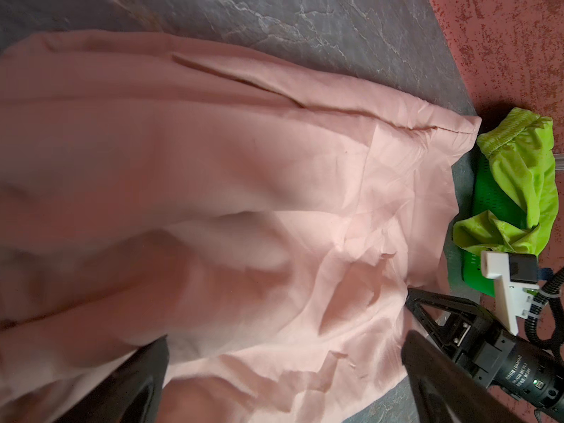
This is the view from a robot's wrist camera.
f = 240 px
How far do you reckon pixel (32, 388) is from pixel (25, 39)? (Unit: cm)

13.3 centimeters

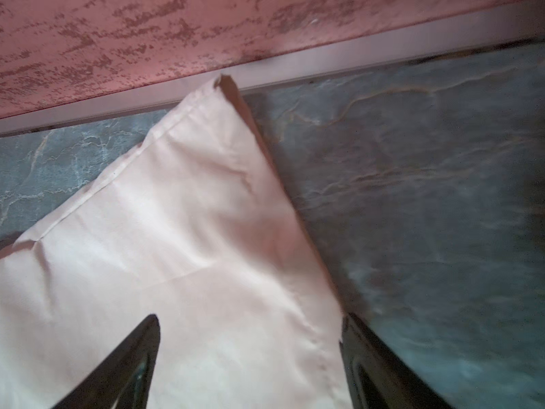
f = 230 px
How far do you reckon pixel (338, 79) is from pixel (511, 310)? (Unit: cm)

13.0 centimeters

